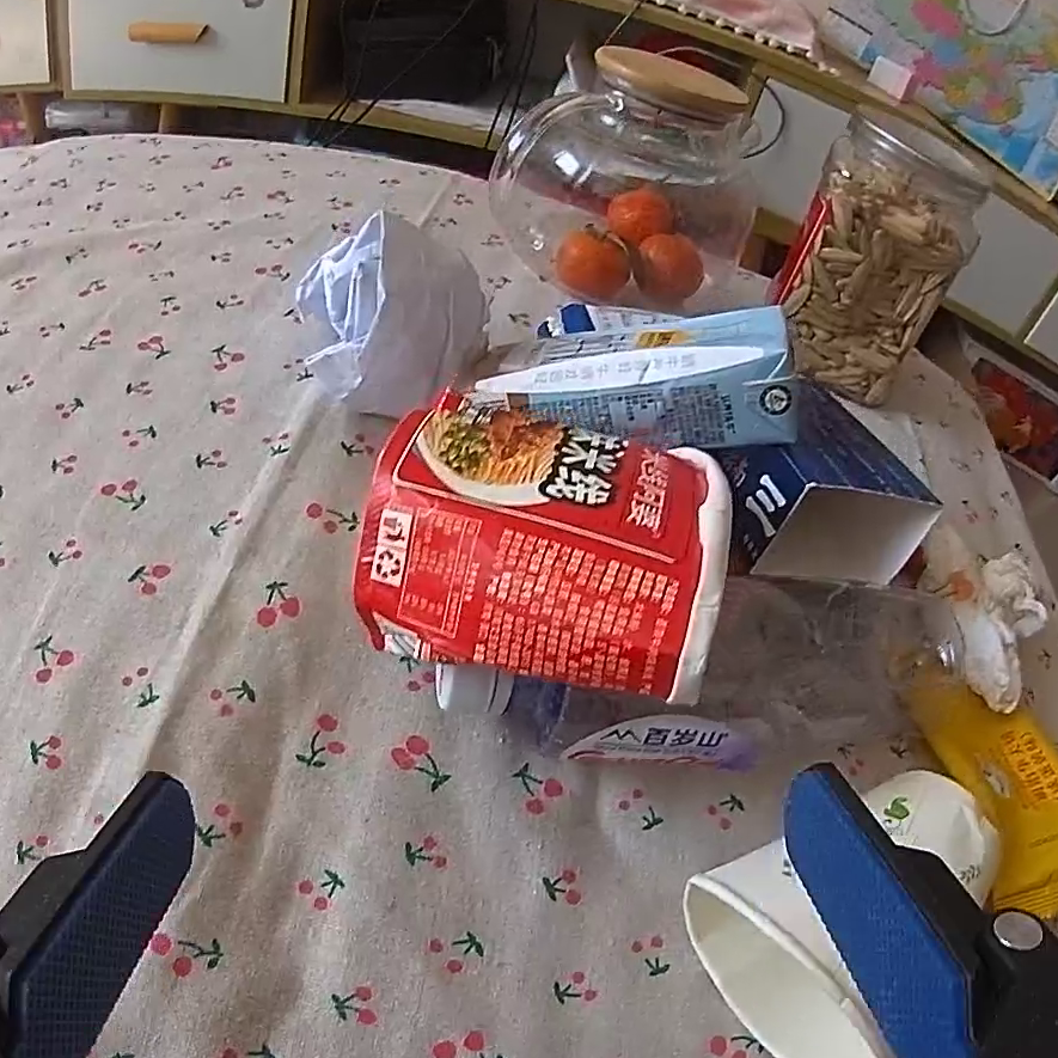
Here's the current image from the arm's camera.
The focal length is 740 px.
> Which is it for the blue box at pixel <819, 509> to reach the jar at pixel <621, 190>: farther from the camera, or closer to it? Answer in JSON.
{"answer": "farther"}
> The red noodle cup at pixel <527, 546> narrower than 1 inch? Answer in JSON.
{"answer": false}
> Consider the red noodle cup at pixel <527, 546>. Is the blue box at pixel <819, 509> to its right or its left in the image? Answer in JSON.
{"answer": "right"}
